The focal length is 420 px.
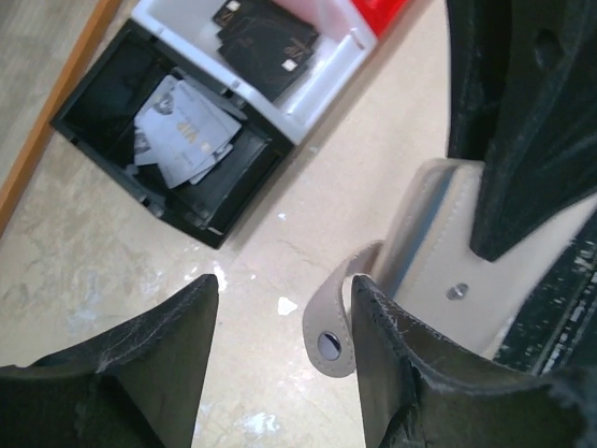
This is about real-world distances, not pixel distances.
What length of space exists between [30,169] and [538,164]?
19.25 inches

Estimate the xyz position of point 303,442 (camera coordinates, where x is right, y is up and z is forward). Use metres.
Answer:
(0.004, -0.197, 0.380)

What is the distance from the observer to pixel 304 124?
37.2 cm

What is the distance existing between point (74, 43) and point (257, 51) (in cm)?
22.0

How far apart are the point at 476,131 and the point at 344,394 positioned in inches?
12.08

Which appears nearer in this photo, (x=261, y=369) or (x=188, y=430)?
(x=188, y=430)

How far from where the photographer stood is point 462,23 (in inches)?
4.53

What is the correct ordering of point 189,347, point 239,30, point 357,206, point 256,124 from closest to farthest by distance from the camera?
point 189,347, point 256,124, point 357,206, point 239,30

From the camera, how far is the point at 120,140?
43.7 cm

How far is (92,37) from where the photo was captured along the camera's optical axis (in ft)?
1.45

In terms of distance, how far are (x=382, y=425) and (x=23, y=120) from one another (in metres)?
0.52

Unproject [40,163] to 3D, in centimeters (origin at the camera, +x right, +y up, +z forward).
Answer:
(-28.2, 6.6, 45.8)

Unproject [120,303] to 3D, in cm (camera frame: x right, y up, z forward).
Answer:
(-17.9, -8.0, 42.5)

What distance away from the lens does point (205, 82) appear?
0.35 metres

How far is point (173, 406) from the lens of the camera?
10.3 cm

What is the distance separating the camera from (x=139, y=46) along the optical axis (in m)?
0.39

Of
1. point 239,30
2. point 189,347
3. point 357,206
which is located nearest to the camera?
point 189,347

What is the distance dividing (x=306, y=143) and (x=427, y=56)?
0.14 m

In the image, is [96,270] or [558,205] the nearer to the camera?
[558,205]

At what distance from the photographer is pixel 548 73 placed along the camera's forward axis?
93 millimetres

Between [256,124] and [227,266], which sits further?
[227,266]

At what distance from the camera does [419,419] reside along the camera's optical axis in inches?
2.68

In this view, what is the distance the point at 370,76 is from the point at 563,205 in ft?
0.99
